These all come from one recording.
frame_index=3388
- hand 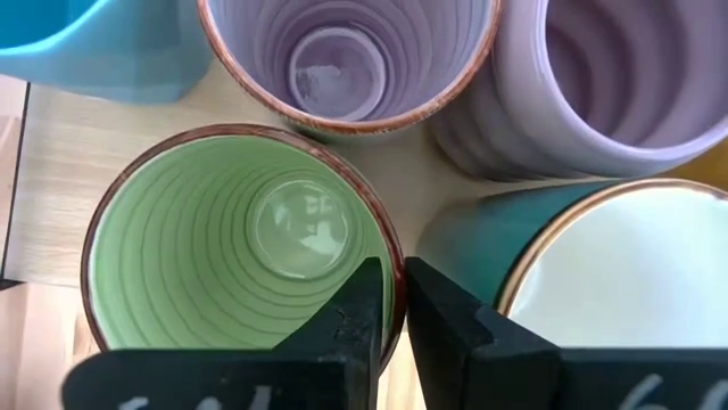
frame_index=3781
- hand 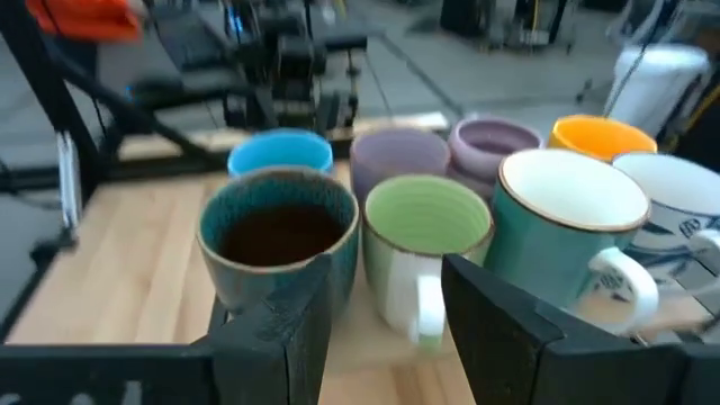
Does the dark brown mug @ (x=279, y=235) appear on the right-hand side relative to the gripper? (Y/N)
N
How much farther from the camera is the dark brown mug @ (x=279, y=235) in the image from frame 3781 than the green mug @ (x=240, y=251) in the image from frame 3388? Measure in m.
0.135
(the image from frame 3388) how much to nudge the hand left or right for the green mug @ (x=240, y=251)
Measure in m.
0.061 to the left
